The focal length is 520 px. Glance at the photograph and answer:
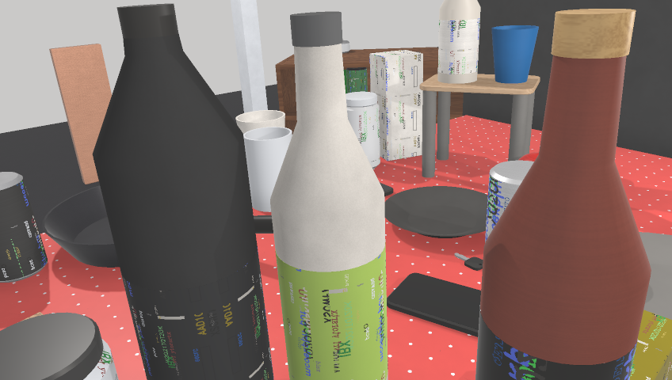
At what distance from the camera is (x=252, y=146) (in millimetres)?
744

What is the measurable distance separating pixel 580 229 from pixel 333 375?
20.2 centimetres

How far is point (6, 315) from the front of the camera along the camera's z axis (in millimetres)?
561

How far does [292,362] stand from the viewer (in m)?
0.372

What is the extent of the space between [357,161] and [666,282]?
42.3 cm

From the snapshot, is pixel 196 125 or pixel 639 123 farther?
pixel 639 123

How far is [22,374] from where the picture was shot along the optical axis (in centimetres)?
28.0

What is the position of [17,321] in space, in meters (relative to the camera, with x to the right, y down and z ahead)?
(-0.339, 0.140, 0.550)

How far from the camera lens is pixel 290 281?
0.338m

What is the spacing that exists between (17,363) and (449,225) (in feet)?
1.731

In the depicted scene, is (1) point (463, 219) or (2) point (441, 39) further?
(2) point (441, 39)

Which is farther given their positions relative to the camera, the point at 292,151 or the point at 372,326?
the point at 372,326

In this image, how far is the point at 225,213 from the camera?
0.993 feet

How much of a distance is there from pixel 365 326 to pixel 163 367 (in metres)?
0.132

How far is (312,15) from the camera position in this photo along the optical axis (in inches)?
11.31

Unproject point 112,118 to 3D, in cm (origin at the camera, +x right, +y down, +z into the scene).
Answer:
(-12.3, -3.9, 28.5)

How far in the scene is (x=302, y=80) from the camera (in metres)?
0.304
